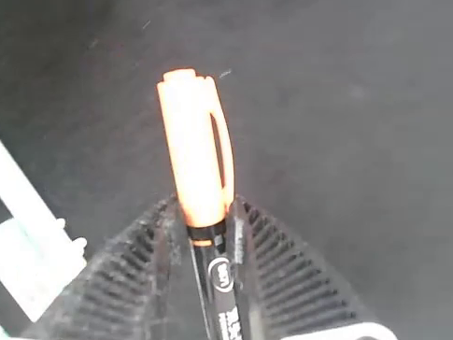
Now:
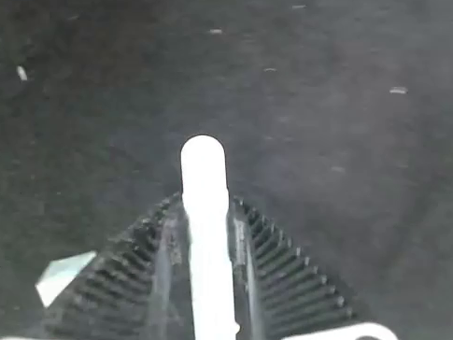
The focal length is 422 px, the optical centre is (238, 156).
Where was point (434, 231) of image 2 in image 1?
[284, 172]
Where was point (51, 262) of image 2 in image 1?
out of view
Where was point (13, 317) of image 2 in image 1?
out of view
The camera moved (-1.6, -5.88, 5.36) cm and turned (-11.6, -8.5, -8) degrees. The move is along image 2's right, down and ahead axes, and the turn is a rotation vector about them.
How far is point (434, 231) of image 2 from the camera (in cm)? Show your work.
In image 1: (284, 172)
Lens distortion: small
Without the rotation = (284, 172) rotated by (11.6, 8.5, 8) degrees = (353, 96)
Disparity in y = 96 - 231 = -135 px
Pixels from centre = 96 - 156 = -60 px
Depth = (focal length · move down - pixels from centre · move ahead) / disparity = (422 · (-5.88) - (-60) · 5.36) / (-135) = (-2481.36 - (-321.6)) / (-135) = -2159.76 / (-135) = 16.0 cm
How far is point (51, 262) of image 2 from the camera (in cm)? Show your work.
In image 1: out of view, so can't triangulate
Depth ≈ 15.0 cm
